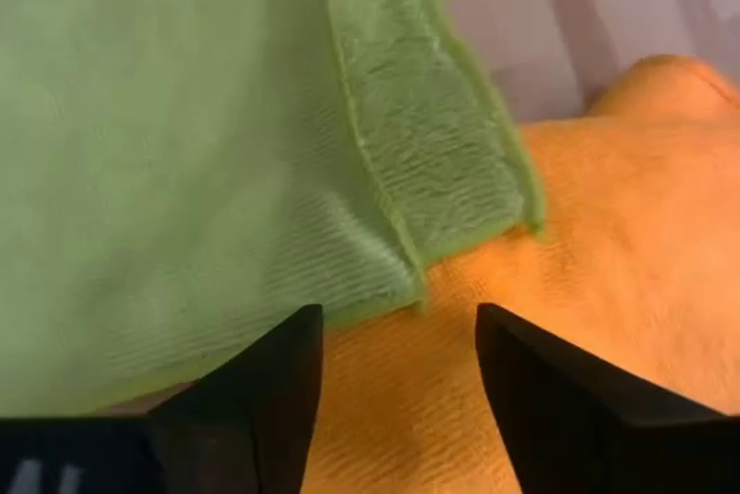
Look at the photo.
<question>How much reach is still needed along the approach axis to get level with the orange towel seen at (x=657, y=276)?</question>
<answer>~2.2 centimetres</answer>
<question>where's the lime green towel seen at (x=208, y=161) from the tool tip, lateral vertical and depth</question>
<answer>5.7 centimetres left / 3.2 centimetres up / 3.8 centimetres forward</answer>
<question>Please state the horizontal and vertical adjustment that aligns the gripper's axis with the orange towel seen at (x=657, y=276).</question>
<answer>7.4 centimetres right / 0.2 centimetres up</answer>
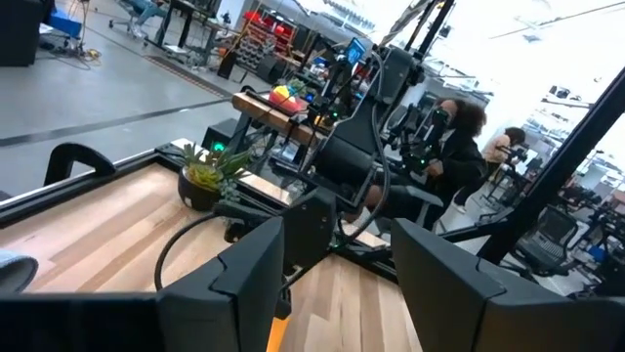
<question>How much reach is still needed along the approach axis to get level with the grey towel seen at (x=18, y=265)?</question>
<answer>~12.1 centimetres</answer>
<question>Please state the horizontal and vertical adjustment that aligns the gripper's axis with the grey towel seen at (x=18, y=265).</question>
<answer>25.4 centimetres left / 10.0 centimetres down</answer>
